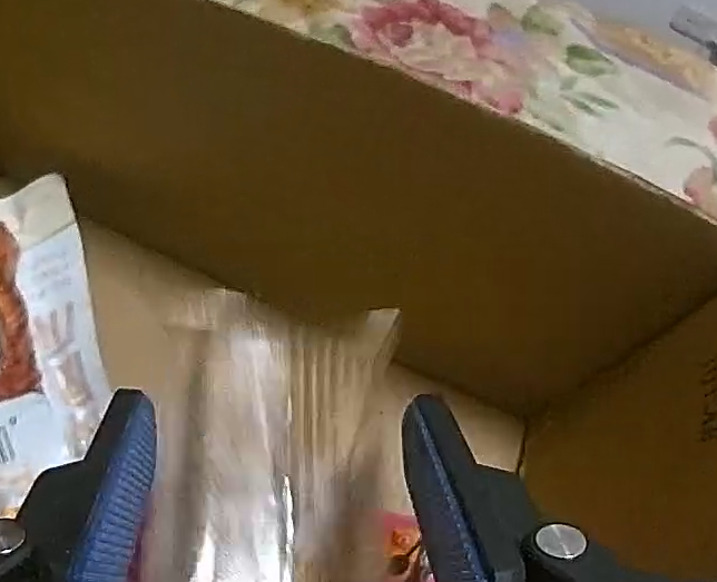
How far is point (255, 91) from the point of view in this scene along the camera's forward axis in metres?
0.204

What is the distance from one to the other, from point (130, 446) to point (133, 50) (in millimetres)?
155

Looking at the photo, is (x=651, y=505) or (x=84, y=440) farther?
(x=84, y=440)

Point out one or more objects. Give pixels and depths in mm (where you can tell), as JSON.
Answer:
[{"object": "clear grain bar packet", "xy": [285, 474]}, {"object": "cardboard box", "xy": [296, 118], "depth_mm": 207}]

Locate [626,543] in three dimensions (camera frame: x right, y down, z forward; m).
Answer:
(0.075, 0.071, 0.172)

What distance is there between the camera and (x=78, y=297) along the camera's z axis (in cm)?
23.4

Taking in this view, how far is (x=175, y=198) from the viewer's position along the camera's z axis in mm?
250

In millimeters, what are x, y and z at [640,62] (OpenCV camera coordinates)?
(480, -366, 1030)

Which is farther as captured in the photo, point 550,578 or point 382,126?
point 382,126

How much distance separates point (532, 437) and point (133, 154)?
189 millimetres

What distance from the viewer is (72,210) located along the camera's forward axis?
278mm

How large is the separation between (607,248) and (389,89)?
0.266 feet

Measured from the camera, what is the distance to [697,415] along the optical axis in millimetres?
172

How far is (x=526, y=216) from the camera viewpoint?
20.2 cm

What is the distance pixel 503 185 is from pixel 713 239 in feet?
0.216

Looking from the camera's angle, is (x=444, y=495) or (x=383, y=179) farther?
(x=383, y=179)

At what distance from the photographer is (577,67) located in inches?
38.75

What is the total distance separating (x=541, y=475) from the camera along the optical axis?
0.788 ft
